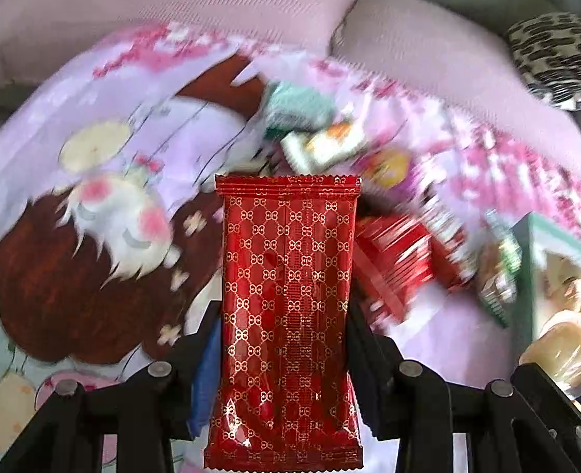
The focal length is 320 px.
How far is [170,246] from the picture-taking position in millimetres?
203

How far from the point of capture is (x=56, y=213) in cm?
18.6

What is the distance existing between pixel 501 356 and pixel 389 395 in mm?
194

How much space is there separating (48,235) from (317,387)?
203 millimetres

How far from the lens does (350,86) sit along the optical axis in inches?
12.69

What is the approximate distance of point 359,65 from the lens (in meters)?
0.400

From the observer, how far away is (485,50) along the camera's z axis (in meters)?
0.475

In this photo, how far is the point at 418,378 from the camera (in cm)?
7.5

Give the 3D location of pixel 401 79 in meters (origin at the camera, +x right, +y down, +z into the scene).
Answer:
(0.155, -0.214, 0.380)

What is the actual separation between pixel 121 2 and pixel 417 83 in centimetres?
54.9

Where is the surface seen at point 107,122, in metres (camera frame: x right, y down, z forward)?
(-0.160, -0.100, 0.233)

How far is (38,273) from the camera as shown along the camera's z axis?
165 millimetres

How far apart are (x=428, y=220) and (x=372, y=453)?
16.4 centimetres

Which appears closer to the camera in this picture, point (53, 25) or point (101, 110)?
point (101, 110)

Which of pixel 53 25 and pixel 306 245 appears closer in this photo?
pixel 306 245

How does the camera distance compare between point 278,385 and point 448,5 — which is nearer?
point 278,385

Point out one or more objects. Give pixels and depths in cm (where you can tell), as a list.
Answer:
- long red patterned snack packet (286, 318): 11.0 cm
- cup (562, 346)

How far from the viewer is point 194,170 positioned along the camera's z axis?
22.6 cm
